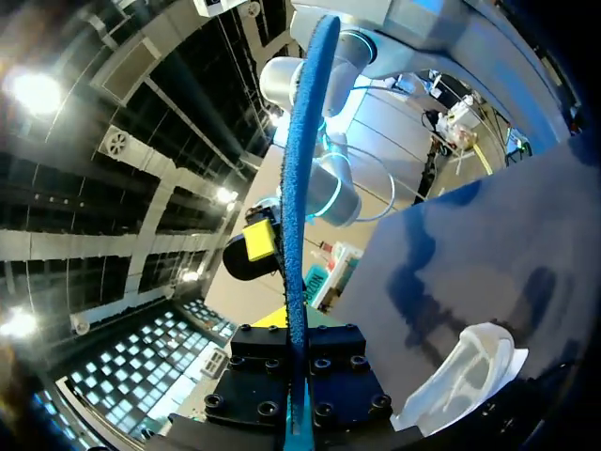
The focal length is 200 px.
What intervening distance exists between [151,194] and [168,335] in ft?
17.275

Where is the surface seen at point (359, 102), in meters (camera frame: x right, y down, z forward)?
(0.569, -1.202, 1.533)

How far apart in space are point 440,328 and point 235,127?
741.1 cm

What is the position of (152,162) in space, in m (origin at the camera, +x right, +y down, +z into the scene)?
(-4.170, -1.947, 4.290)

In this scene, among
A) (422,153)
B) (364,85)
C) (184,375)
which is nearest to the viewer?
(364,85)

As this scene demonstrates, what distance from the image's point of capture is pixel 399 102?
2131mm

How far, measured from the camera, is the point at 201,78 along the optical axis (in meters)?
3.866

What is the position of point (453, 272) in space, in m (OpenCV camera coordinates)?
(0.324, 0.089, 0.317)

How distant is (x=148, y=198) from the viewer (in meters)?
4.839

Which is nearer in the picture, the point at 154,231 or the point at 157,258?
the point at 154,231

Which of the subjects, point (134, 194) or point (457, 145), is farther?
point (134, 194)

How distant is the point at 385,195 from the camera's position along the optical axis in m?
2.134

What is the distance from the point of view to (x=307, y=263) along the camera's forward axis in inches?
90.61

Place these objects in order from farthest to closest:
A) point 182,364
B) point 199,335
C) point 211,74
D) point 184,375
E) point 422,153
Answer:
point 199,335 > point 182,364 > point 184,375 > point 211,74 > point 422,153

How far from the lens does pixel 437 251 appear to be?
1.344ft

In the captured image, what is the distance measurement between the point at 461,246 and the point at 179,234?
7.821 meters

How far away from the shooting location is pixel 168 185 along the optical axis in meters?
5.161

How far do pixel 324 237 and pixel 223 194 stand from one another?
20.218ft

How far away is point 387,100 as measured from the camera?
213.4 cm

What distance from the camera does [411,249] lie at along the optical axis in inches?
21.39

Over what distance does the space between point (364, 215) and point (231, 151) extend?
20.243 ft

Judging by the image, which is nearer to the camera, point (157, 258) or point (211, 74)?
point (211, 74)

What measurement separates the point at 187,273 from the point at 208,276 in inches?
39.98
